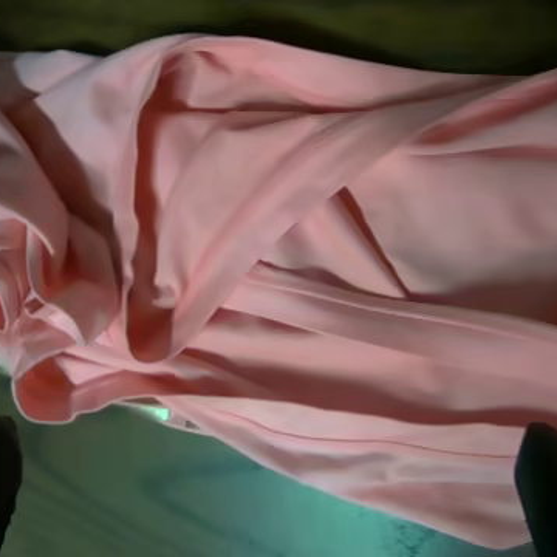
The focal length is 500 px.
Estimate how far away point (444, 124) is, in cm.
18.5
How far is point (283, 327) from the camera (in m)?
0.217
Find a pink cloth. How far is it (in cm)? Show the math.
Position in the image: (333, 248)
Endpoints: (275, 469), (285, 47)
Apparent size = √((285 - 275)² + (469 - 47)²) = 422 px
Real size ≈ 18.2 cm
Depth = focal length × real size / apparent size = 500 × 18.2 / 422 = 21.6 cm
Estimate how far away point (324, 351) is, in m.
0.210
